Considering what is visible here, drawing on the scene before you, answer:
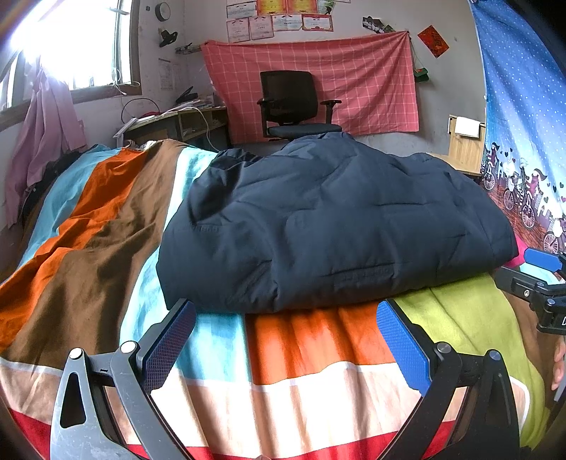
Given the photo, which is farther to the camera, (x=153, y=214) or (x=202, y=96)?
(x=202, y=96)

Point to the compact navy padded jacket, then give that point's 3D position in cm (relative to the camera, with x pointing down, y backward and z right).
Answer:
(333, 223), at (-1.6, -21.3, 4.9)

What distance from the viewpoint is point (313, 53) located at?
1.324 meters

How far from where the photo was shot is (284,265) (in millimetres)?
209

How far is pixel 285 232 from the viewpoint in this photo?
224mm

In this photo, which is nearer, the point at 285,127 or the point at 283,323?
the point at 283,323

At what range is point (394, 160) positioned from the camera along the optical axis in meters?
0.256

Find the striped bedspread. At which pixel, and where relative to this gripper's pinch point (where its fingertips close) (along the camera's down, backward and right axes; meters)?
(106, 226), offset (-0.062, -0.232, -0.389)

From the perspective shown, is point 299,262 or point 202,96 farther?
point 202,96

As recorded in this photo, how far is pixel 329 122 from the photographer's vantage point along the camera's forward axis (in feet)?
4.965

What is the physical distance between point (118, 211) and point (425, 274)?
0.631 meters

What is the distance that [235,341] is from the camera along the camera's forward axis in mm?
226

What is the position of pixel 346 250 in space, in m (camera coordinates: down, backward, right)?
(0.011, -0.202, 0.060)

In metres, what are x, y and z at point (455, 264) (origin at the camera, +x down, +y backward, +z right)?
(0.029, -0.197, 0.201)

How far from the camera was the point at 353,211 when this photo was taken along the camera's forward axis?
8.43 inches

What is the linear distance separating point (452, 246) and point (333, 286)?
15.0 centimetres

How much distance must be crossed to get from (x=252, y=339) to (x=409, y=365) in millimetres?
200

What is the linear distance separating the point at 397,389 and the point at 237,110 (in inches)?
76.66

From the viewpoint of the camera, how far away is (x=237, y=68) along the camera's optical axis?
1366 mm
